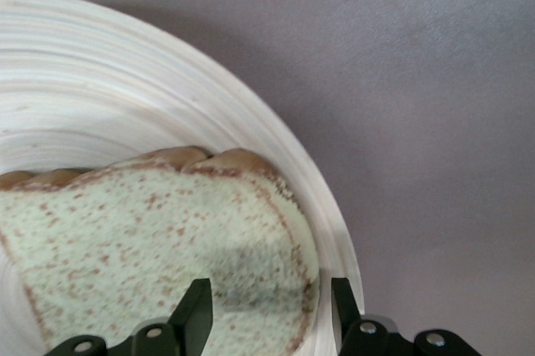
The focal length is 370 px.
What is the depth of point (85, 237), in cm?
16.2
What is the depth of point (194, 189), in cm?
15.1
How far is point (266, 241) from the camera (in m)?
0.154
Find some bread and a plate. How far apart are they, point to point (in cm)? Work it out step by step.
Bread: pixel (107, 245), depth ~ 16.2 cm
Plate: pixel (97, 88), depth ~ 15.7 cm
Gap in the image plane ~ 6.9 cm
Depth gap = 16.2 - 15.7 = 0.5 cm
Distance = sqrt(gap in the image plane**2 + depth gap**2) = sqrt(6.9**2 + 0.5**2) = 6.9 cm
